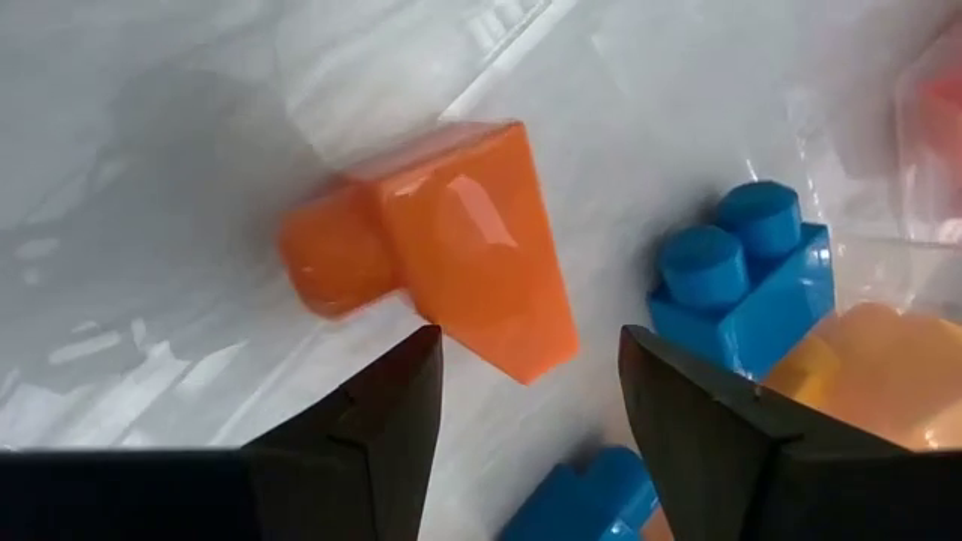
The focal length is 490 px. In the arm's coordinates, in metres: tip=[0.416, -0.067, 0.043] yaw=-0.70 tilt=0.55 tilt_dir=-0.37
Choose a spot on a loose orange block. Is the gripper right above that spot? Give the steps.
Loose orange block: at (451, 248)
Going straight down, the gripper lands at: (506, 341)
Offset right in the picture ≈ -0.015 m
Offset up in the picture ≈ 0.024 m
Picture right, in the arm's axes = (cos(yaw), sin(yaw)) = (cos(-0.70), sin(-0.70)) = (0.765, -0.644)
Picture up, in the arm's axes = (-sin(yaw), cos(yaw)) = (0.644, 0.765)
Move = offset right * picture right + offset up * picture up = -0.015 * (0.765, -0.644) + 0.024 * (0.644, 0.765) = (0.004, 0.028) m
Goal = tip + move = (0.416, -0.067) + (0.004, 0.028) = (0.420, -0.039) m
Length of the move = sqrt(0.004^2 + 0.028^2) = 0.028 m
Lined up (within 0.02 m)? 0.028 >= 0.02, so no
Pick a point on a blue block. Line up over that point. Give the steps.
Blue block: at (744, 293)
Going straight down, the gripper lands at: (506, 341)
Offset right in the picture ≈ 0.098 m
Offset up in the picture ≈ 0.000 m
Picture right, in the arm's axes = (cos(yaw), sin(yaw)) = (cos(-0.70), sin(-0.70)) = (0.765, -0.644)
Picture up, in the arm's axes = (-sin(yaw), cos(yaw)) = (0.644, 0.765)
Move = offset right * picture right + offset up * picture up = 0.098 * (0.765, -0.644) + 0.000 * (0.644, 0.765) = (0.075, -0.063) m
Goal = tip + move = (0.416, -0.067) + (0.075, -0.063) = (0.491, -0.130) m
Length of the move = sqrt(0.075^2 + (-0.063)^2) = 0.098 m
Already lined up (within 0.02 m)? 0.098 >= 0.02, so no
